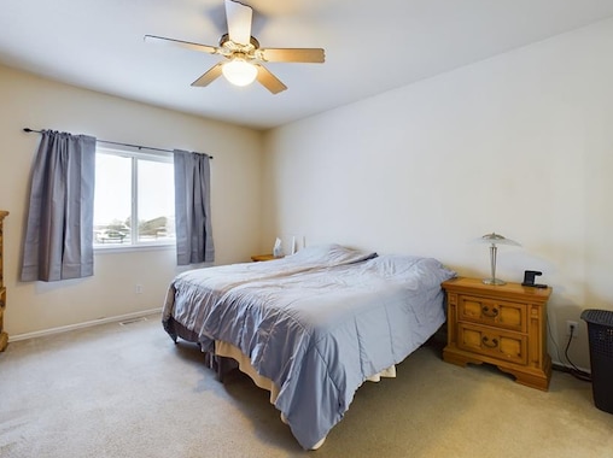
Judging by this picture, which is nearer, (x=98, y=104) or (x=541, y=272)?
(x=541, y=272)

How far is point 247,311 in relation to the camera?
2098mm

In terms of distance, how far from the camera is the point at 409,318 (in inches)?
91.4

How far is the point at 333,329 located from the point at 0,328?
314 centimetres

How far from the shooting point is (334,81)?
3358 millimetres

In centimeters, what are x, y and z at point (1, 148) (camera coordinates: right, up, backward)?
(-291, 77, -304)

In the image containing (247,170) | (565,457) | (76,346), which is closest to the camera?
(565,457)

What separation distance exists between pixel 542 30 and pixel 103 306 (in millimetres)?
4885

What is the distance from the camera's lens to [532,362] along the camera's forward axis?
92.7 inches

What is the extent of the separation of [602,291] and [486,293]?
30.7 inches

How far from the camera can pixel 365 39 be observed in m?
2.59

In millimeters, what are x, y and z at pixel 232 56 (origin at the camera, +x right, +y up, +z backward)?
(-516, 1198, -2237)

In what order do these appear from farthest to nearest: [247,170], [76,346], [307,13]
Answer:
[247,170] > [76,346] > [307,13]

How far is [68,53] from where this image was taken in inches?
108

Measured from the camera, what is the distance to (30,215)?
3.16m

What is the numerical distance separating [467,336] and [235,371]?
1849 millimetres

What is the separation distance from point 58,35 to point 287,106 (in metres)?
2.33

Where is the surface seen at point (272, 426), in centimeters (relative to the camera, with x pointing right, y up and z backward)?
(-20, -113, -188)

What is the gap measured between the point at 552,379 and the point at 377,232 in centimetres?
196

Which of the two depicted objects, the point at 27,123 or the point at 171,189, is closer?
the point at 27,123

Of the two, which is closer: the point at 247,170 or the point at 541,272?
the point at 541,272

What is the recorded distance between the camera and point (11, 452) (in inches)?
64.2

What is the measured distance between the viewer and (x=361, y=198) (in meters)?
3.90
